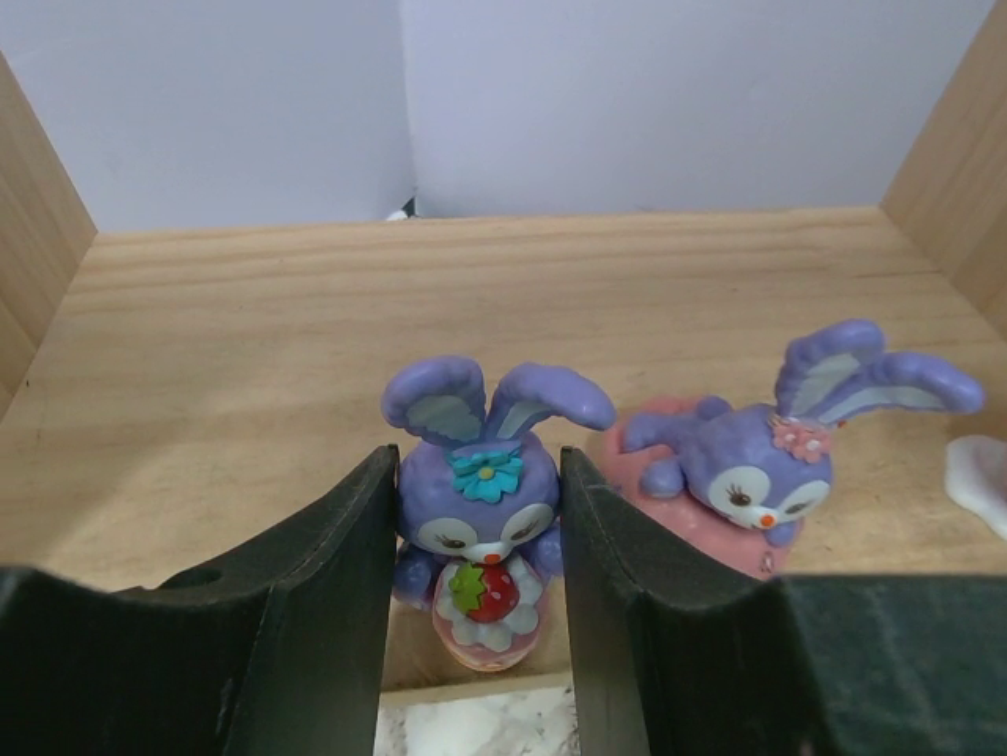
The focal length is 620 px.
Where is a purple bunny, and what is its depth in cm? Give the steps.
Location: (752, 463)
Edge pixels: (688, 490), (951, 365)
Span in pixels = sqrt((951 - 688)^2 + (490 - 365)^2) = 291 px
Physical span ≈ 6.0 cm
Distance from the camera = focal length * physical span / span in pixels = 620 * 6.0 / 291 = 12.8 cm
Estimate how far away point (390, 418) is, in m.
0.098
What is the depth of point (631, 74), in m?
0.482
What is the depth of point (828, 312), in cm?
25.5
